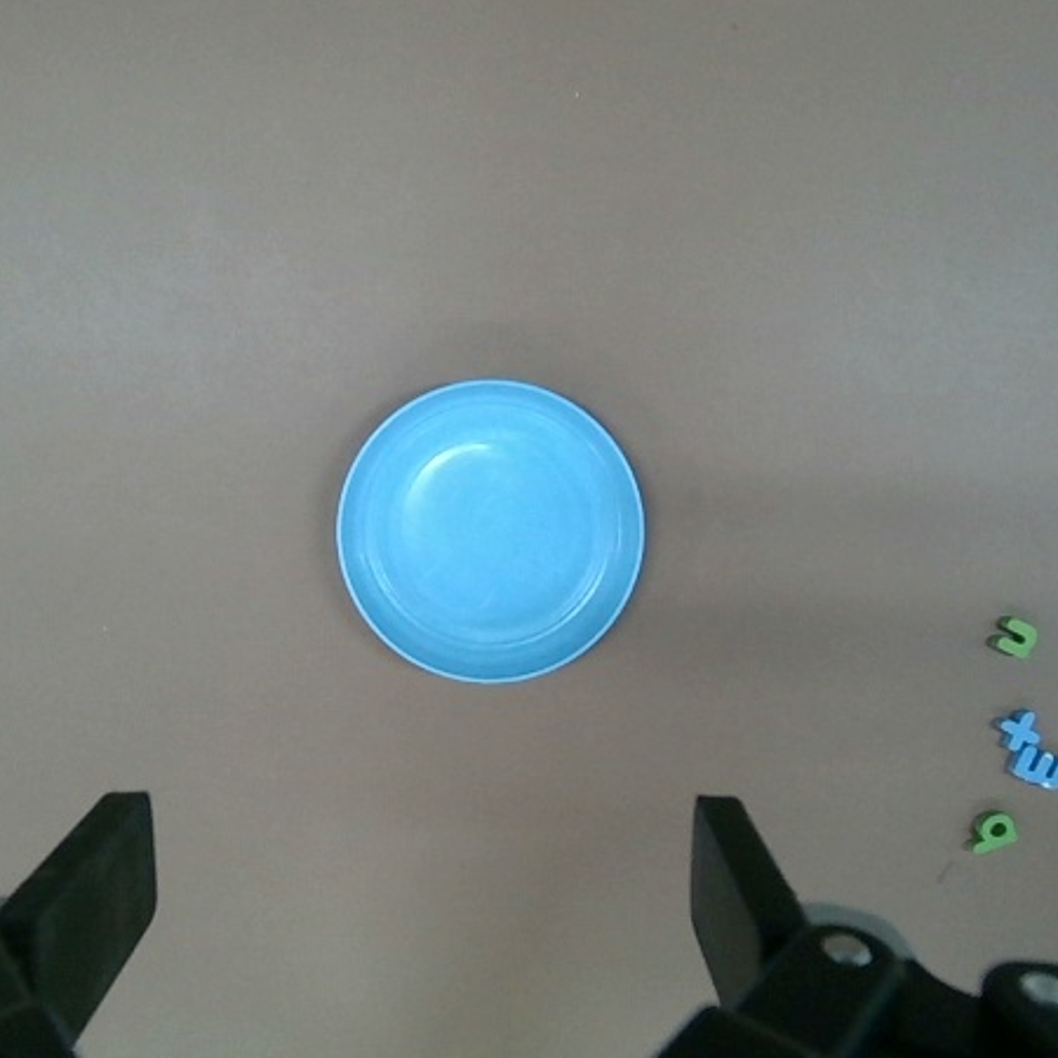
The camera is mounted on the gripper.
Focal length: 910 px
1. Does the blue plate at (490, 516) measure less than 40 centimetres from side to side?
Yes
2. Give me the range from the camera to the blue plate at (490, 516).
61.5 centimetres
